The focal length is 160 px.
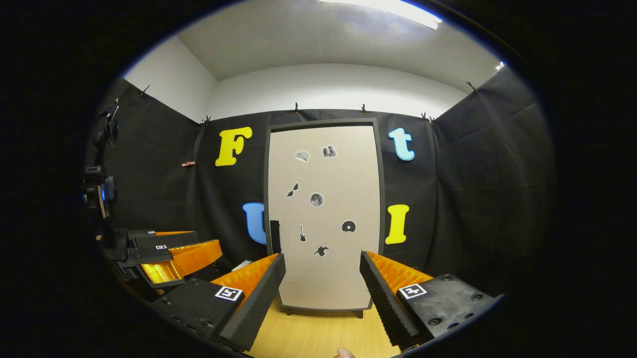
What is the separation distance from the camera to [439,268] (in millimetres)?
782

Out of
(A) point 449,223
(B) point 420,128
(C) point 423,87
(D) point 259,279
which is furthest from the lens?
(C) point 423,87

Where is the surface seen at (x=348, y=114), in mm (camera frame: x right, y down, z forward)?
(212, -575, 1064)

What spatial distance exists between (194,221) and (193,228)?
72 millimetres

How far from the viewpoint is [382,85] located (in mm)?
1277

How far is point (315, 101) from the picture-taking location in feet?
4.411

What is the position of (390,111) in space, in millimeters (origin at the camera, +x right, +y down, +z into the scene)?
(578, -657, 1087)

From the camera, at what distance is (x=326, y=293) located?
0.445 m

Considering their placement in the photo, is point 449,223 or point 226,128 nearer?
point 449,223

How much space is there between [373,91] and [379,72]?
43.6 cm

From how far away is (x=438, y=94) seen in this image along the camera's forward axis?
1.216 meters

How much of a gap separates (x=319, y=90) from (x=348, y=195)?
1.404 metres

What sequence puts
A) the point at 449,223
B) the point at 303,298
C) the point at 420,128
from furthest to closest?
the point at 420,128 → the point at 449,223 → the point at 303,298

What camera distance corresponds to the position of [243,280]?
86 mm

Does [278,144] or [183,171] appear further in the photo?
[183,171]

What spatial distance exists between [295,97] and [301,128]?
43.35 inches

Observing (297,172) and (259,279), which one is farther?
(297,172)

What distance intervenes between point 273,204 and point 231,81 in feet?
6.625

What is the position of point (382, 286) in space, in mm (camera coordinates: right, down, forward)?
(42, 78, 78)

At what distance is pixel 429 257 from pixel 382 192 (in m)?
1.054

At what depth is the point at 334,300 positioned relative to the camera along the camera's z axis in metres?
0.438

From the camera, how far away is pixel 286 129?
0.550 metres

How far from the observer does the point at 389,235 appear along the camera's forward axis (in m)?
0.969
